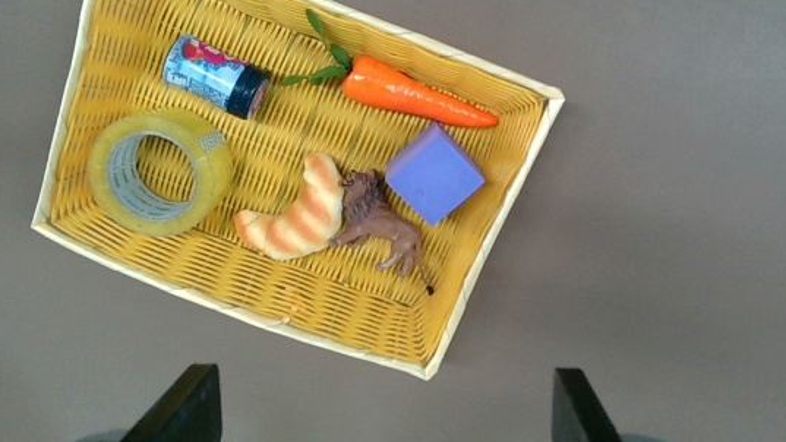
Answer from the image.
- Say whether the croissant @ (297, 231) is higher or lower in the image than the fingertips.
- higher
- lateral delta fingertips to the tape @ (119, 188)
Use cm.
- left: 26.6 centimetres
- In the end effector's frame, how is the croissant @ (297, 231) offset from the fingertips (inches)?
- left: 4.2 inches, then down: 1.4 inches, then forward: 14.3 inches
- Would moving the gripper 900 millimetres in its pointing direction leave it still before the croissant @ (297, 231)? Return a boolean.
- false
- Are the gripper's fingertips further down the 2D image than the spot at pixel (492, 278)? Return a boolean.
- true
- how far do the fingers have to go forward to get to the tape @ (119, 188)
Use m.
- ~0.350 metres
